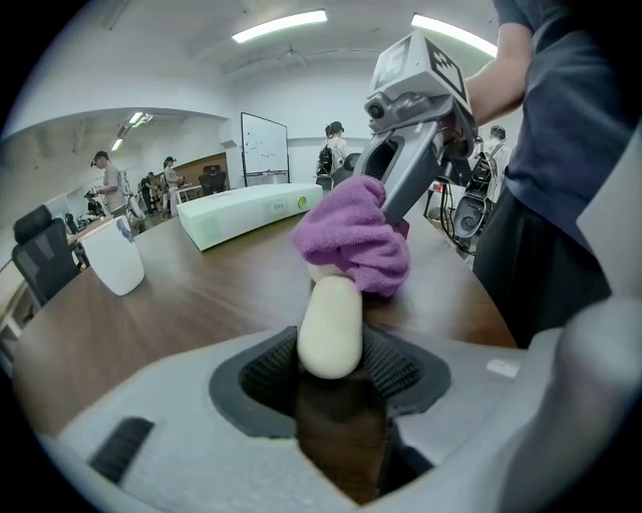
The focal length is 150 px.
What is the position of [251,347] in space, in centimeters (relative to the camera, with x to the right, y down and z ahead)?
(-3.6, 4.6, 6.2)

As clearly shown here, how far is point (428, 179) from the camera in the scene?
102 millimetres

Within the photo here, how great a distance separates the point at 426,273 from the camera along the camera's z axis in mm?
180

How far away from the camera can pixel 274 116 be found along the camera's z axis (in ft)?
7.888

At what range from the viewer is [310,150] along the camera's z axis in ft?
9.028

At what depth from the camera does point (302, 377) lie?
0.303 feet

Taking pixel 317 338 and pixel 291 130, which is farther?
pixel 291 130

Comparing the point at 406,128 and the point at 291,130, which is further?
the point at 291,130

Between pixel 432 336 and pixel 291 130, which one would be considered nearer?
pixel 432 336

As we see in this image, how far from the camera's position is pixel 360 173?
146mm

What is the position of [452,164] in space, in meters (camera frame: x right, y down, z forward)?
(0.135, -0.094, 0.120)

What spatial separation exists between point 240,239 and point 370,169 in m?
0.232

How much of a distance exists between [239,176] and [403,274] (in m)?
3.991

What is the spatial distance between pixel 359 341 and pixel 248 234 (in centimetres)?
25.9

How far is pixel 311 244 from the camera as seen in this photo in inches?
4.30

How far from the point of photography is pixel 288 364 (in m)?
0.074

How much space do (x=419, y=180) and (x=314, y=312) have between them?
0.126 metres

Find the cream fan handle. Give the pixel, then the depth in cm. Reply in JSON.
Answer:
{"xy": [330, 332], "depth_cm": 8.5}
